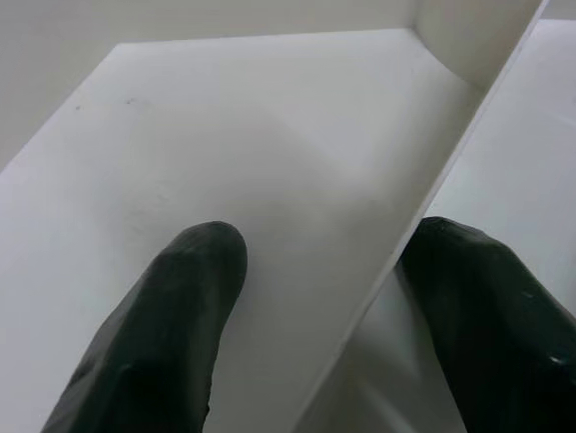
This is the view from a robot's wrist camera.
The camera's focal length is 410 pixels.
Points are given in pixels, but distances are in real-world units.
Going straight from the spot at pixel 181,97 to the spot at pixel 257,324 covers 9.8 cm.
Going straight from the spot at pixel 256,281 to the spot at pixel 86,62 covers 12.6 cm.
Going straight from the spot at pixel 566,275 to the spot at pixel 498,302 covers 4.6 cm.
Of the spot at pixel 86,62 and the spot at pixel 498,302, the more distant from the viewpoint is the spot at pixel 86,62.
